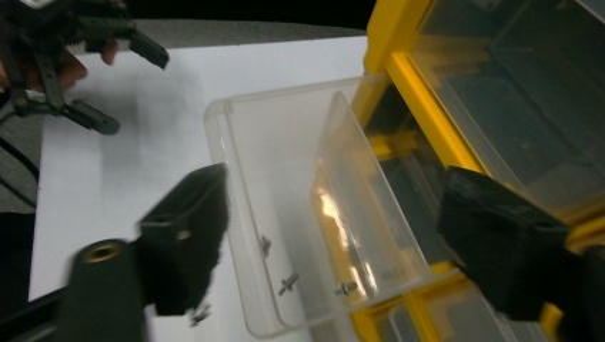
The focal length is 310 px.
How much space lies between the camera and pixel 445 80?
0.162m

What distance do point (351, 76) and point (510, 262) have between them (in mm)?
450

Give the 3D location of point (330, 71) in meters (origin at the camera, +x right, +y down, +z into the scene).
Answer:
(0.044, -0.154, 0.483)

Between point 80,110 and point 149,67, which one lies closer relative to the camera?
point 80,110

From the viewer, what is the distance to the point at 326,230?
32.3 centimetres

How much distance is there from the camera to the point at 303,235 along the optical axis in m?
0.340

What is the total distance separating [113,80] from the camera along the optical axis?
0.410 metres

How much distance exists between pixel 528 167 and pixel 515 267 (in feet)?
0.269

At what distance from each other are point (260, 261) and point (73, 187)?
0.301 metres

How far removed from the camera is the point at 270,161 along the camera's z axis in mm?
239

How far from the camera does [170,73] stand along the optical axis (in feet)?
1.418

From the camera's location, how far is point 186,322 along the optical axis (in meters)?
0.280

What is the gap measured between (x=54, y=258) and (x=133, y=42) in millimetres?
224

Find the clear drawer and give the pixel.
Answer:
[300,214]

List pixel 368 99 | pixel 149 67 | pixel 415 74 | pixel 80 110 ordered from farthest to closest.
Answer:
pixel 149 67 > pixel 80 110 > pixel 368 99 > pixel 415 74

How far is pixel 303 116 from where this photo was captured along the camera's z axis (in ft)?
0.678

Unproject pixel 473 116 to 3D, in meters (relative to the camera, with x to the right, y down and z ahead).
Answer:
(0.083, -0.027, 0.150)

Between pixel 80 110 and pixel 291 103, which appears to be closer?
pixel 291 103
